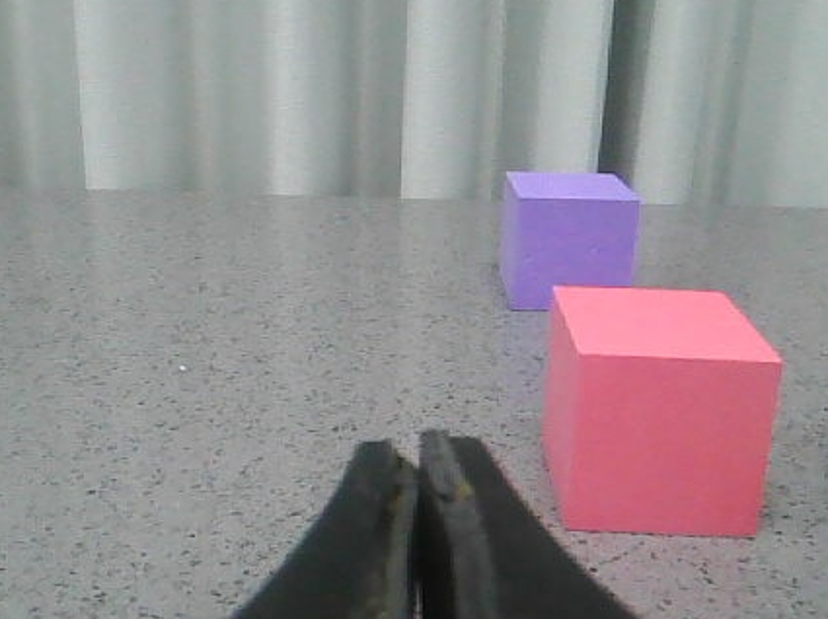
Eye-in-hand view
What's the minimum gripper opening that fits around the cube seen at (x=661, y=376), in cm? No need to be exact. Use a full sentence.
A grasp on the cube seen at (x=661, y=376) requires a jaw opening of about 7 centimeters.
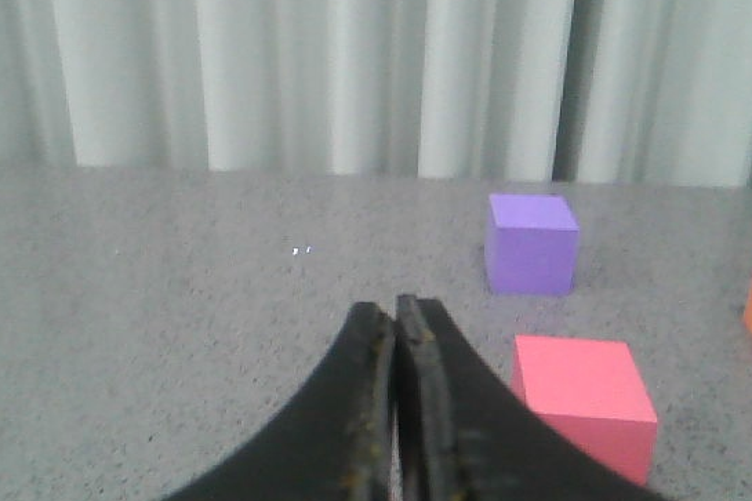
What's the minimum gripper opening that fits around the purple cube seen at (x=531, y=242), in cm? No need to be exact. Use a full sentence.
A grasp on the purple cube seen at (x=531, y=242) requires a jaw opening of about 7 centimeters.
